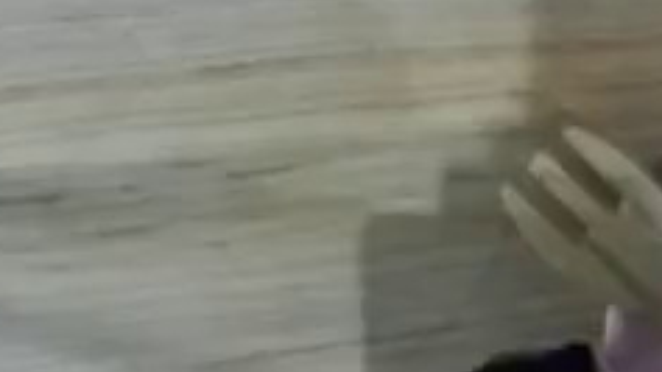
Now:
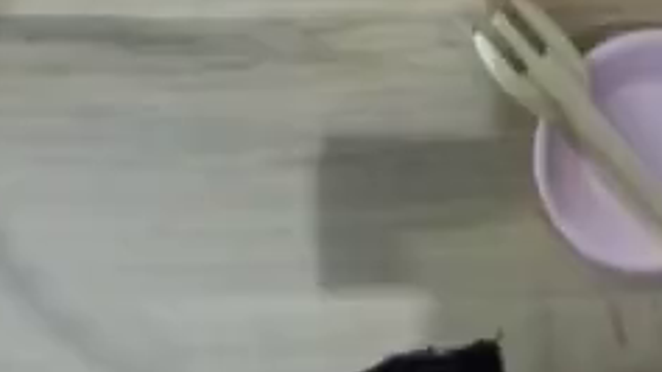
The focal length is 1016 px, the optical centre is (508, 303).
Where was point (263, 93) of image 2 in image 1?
[177, 268]
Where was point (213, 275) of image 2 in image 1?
out of view
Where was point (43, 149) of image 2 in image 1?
out of view
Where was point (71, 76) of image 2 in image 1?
out of view
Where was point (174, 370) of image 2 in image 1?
out of view
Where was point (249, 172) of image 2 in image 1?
out of view
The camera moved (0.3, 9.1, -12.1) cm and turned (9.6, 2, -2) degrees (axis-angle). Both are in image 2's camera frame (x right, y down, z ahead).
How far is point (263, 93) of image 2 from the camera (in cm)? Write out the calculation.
Match in image 1: (177, 268)
Lens distortion: small
Corrected for the turn = (177, 268) rotated by (-9.6, -2, 2) degrees = (133, 427)
Shift in y = 427 - 93 = 334 px
Pixels from centre = 427 - 303 = 124 px
Depth = (focal length × move down - pixels from centre × move ahead) / shift = (1016 × 9.1 - 124 × (-12.1)) / 334 = (9245.6 - (-1500.4)) / 334 = 10746 / 334 = 32.2 cm
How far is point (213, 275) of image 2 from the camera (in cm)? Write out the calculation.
Match in image 1: out of view, so can't triangulate
Depth by eye ≈ 34.0 cm
